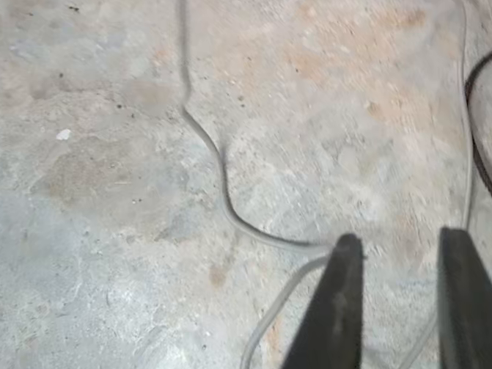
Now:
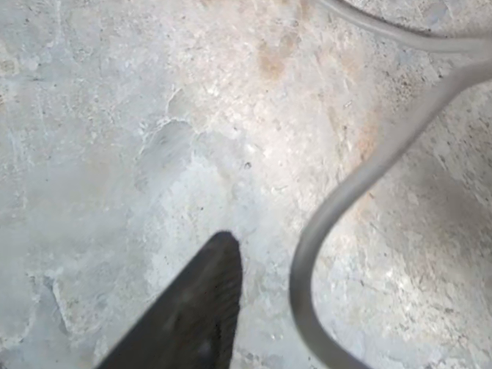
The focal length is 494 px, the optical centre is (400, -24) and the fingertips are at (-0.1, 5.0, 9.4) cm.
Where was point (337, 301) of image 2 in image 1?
out of view
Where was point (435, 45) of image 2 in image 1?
[311, 250]
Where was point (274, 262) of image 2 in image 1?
out of view
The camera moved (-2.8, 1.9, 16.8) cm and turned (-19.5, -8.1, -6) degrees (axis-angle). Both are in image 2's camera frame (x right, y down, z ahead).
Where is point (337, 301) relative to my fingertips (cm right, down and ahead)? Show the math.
Match in image 1: out of view, so can't triangulate
Depth by eye ≈ 15.2 cm
Right of the camera ≈ -1.9 cm
Down from the camera ≈ 9.3 cm
Offset = (right, down, depth) - fingertips = (-1.9, 9.3, 15.2) - (-0.1, 5.0, 9.4) = (-1.8, 4.3, 5.8) cm
Between the fingers? no
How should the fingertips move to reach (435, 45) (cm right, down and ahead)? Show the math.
Match in image 1: (311, 250)
Lens distortion: small
Corrected for the turn = (311, 250) rotated by (19.5, 8.1, 6) degrees = (372, 51)
Disparity in x = 372 - 435 = -63 px
Pixels from centre = 372 - 400 = -28 px
Depth = (focal length * move right - pixels from centre * move ahead) / disparity = (494 * (-2.8) - (-28) * 16.8) / (-63) = (-1383.2 - (-470.4)) / (-63) = -912.8 / (-63) = 14.5 cm
Right of the camera = (x - centre x) * depth / focal length = (435 - 400) * 14.5 / 494 = 1.0 cm
Down from the camera = (y - centre y) * depth / focal length = (45 - (-24)) * 14.5 / 494 = 2.0 cm
Offset = (right, down, depth) - fingertips = (1.0, 2.0, 14.5) - (-0.1, 5.0, 9.4) = (1.1, -3.0, 5.1) cm
Between the fingers? no
